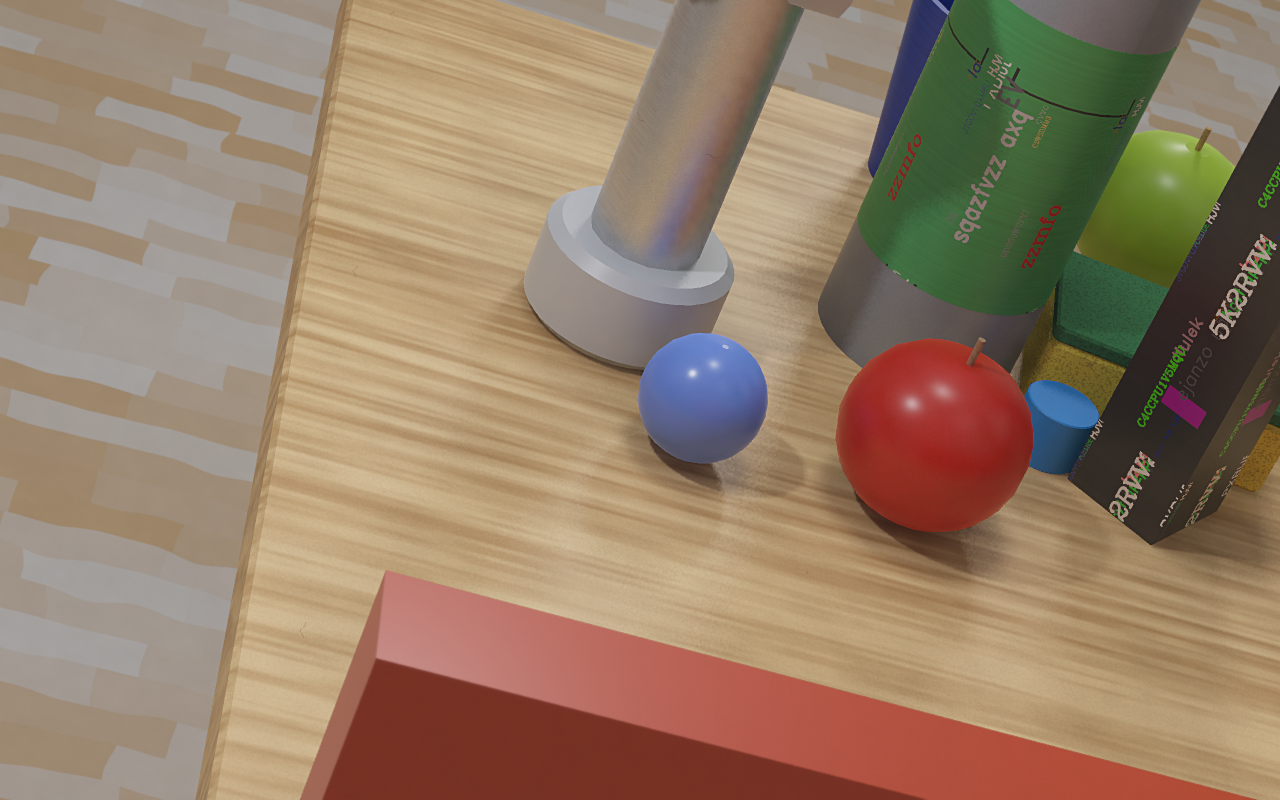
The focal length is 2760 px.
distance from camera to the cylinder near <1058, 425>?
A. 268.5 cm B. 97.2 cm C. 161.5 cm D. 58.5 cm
B
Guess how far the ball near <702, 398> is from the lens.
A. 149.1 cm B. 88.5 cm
B
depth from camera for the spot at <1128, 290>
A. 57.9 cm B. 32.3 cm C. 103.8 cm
C
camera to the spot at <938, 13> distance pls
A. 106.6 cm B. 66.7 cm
A
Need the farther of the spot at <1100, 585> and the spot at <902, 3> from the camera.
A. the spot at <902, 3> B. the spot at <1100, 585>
A
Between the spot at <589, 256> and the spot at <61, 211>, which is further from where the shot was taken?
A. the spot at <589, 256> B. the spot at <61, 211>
B
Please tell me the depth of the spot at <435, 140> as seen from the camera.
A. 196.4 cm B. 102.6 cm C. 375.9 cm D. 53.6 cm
B
